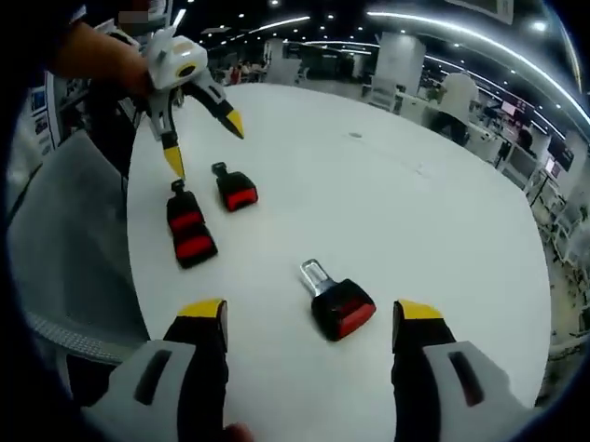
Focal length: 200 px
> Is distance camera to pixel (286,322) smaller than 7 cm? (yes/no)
no
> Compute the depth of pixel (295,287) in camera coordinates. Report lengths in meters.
That's 0.214 m.
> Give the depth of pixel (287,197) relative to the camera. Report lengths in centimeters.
Depth: 34.0 cm.
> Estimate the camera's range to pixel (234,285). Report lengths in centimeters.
About 21.2 cm from the camera.
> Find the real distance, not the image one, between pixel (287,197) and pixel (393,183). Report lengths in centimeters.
It comes to 25.1 cm.
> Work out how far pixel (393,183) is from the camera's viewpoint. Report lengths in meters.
Approximately 0.406 m.
